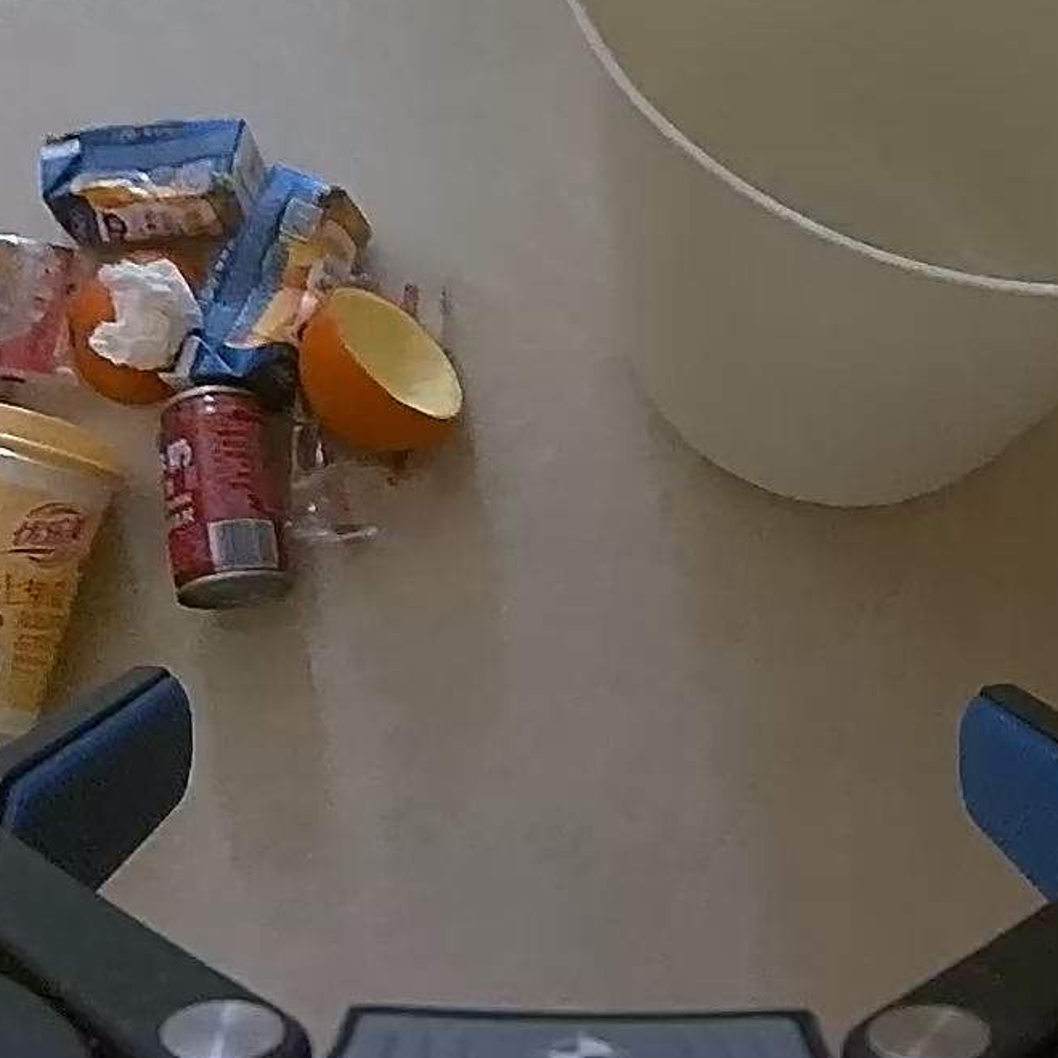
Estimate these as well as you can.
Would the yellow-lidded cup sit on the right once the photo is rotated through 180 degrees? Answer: yes
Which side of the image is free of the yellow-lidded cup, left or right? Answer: right
